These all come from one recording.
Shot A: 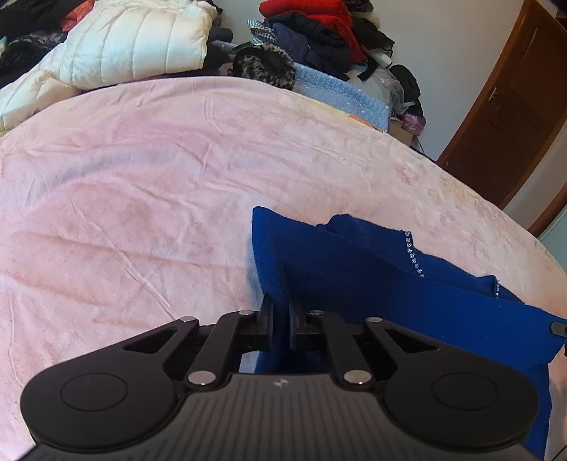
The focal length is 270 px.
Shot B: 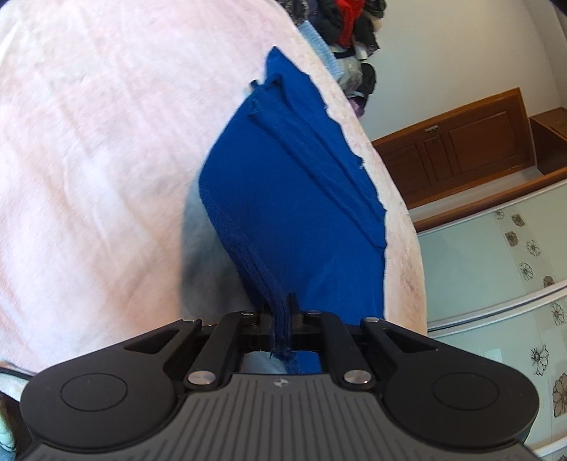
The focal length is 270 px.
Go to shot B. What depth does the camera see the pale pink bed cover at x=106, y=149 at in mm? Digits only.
147
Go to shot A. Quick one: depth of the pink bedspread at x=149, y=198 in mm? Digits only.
201
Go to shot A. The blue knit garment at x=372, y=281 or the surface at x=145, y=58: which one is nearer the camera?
blue knit garment at x=372, y=281
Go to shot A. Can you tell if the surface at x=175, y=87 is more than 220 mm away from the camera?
yes
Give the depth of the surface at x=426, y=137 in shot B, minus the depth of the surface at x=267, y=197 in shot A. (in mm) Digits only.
1944
